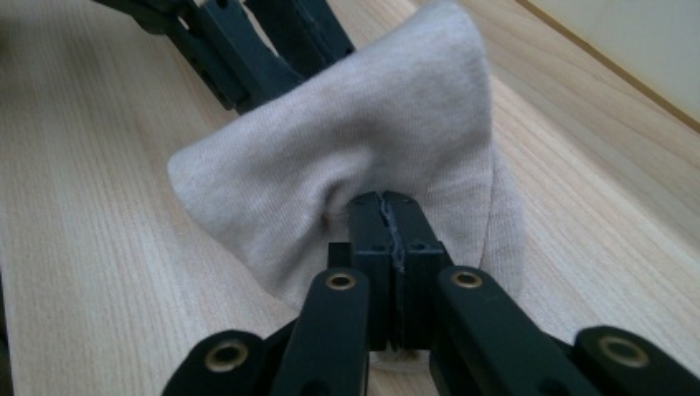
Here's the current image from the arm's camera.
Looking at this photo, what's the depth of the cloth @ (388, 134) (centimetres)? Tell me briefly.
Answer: It's about 7.8 cm away.
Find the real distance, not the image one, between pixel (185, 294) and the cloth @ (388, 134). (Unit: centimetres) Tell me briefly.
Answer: Straight line: 8.4 cm.
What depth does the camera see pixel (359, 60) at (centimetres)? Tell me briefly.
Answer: 7.4 cm.
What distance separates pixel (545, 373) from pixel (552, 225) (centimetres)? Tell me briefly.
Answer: roughly 8.8 cm
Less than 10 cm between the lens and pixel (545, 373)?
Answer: yes
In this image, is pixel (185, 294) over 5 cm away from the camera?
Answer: yes
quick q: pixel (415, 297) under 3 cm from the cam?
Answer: no
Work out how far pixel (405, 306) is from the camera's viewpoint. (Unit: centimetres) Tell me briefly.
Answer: Roughly 6.8 cm from the viewpoint.
